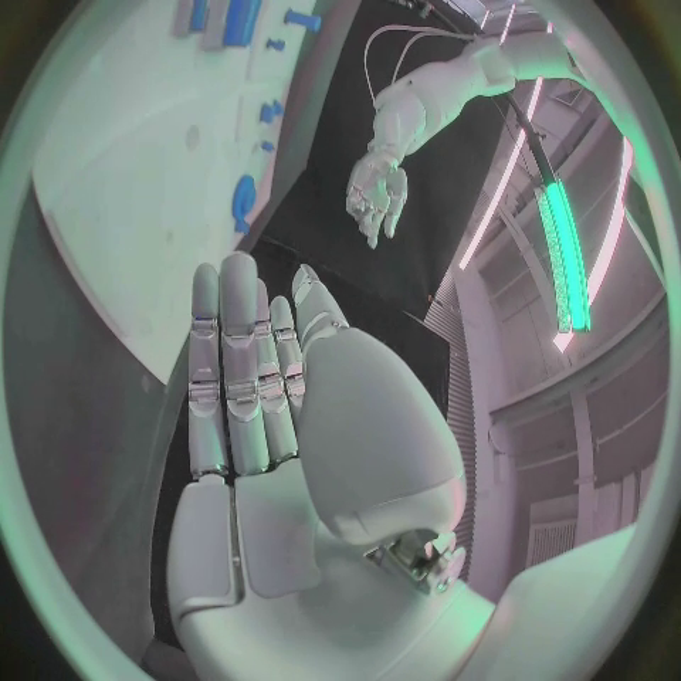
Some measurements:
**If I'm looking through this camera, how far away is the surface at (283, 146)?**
0.327 m

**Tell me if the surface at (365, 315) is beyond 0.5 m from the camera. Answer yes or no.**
yes

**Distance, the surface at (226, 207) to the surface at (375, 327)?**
0.906 m

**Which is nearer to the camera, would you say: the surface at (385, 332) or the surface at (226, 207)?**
the surface at (226, 207)

